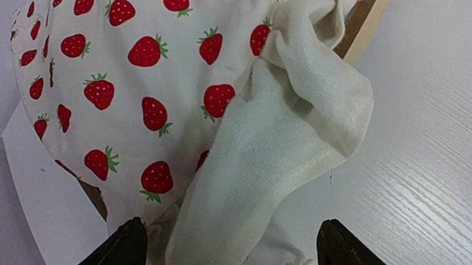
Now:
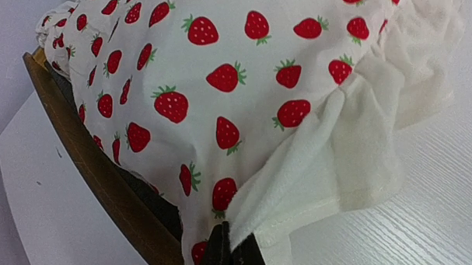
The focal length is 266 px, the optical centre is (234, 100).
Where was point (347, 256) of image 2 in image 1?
[362, 232]
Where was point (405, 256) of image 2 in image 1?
[427, 231]
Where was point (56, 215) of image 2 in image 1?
[60, 201]
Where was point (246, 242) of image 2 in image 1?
on the gripper
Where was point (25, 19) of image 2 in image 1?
[16, 6]
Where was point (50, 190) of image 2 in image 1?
[53, 176]
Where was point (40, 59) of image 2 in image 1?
hidden
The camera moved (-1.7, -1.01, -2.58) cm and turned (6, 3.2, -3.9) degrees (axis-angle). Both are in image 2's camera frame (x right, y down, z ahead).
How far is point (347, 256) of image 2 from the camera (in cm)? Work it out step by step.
Same point in image 1: (362, 232)
Lens distortion: too large to triangulate
Depth by eye ≈ 20.2 cm
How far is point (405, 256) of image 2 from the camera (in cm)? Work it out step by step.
Same point in image 1: (427, 231)
Lens distortion: too large to triangulate
Depth by eye ≈ 18.5 cm
